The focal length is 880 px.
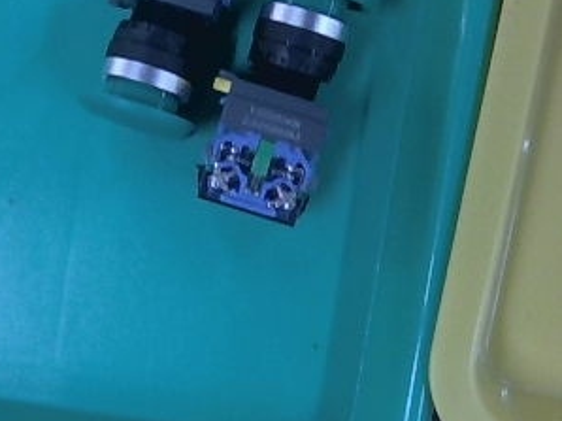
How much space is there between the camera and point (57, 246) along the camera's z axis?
29.8cm

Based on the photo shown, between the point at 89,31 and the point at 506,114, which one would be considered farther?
the point at 89,31

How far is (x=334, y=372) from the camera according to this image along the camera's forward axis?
30.3 centimetres

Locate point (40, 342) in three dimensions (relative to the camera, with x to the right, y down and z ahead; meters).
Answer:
(-0.083, 0.046, 0.300)

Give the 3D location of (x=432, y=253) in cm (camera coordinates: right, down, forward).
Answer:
(4.8, 1.4, 27.6)

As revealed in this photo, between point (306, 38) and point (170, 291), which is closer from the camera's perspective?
point (306, 38)

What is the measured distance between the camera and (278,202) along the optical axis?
27.2 centimetres

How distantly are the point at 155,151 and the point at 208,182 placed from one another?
0.035m

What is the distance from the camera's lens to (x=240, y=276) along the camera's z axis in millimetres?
301

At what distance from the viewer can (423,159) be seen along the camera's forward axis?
285mm

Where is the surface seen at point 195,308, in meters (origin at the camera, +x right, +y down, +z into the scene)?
(-0.030, 0.034, 0.301)

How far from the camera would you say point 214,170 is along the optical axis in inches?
10.68

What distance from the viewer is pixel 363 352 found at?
30.3cm

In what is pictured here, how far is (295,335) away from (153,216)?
2.50 inches

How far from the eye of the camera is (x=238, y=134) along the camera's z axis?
27.0 centimetres

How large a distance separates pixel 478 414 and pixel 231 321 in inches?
3.41

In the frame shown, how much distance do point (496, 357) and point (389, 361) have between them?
0.040 meters

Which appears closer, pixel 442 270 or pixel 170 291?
pixel 442 270

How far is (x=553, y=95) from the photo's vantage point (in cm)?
29.8

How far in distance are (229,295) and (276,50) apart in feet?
0.283
